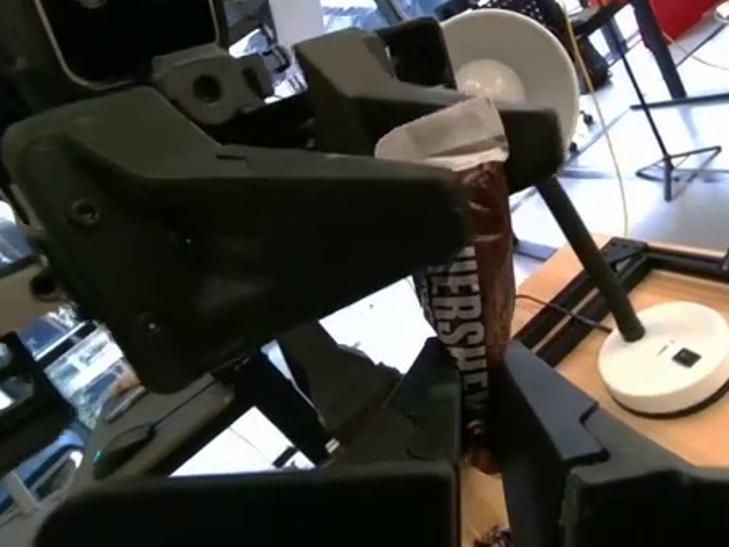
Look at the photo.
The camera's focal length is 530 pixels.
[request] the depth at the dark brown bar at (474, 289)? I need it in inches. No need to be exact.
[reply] Around 3 inches
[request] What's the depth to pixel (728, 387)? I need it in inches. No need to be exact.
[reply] Around 17 inches
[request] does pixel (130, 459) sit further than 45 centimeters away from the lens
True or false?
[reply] True
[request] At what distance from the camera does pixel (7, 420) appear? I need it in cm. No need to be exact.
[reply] Around 13 centimeters
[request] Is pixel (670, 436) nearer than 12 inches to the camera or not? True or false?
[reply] False
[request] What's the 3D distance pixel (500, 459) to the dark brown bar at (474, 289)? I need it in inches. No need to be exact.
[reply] Around 1 inch
